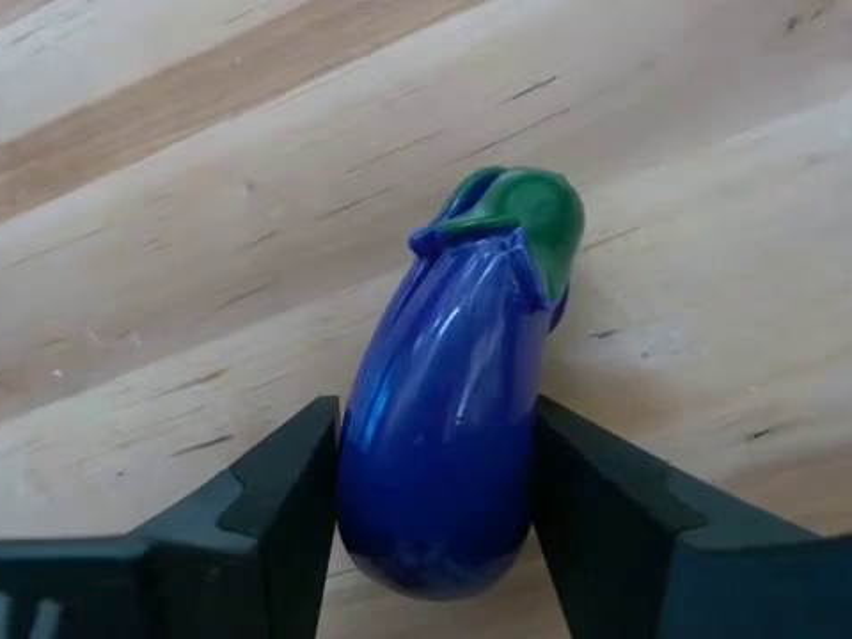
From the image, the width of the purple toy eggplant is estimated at 1.1 inches.
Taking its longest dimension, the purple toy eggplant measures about 2.8 inches.
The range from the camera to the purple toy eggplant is 3.3 inches.
